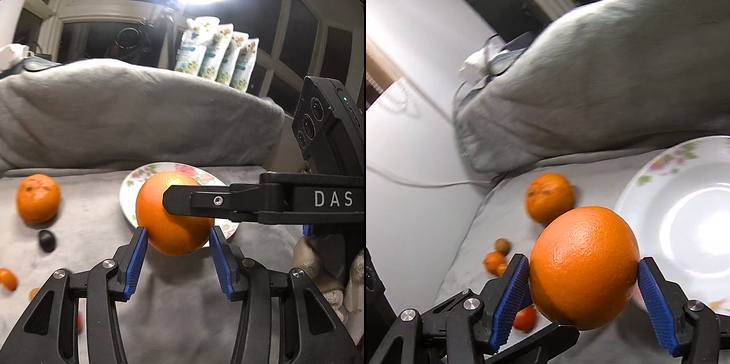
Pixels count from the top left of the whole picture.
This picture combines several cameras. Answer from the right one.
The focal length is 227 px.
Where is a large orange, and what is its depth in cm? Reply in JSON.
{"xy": [583, 265], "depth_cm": 10.5}
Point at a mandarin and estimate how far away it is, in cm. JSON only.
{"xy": [548, 196], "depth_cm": 28.6}
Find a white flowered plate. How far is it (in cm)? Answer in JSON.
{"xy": [719, 221], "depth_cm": 17.4}
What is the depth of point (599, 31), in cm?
17.7
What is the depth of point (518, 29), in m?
0.711
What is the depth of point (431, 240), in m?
0.434
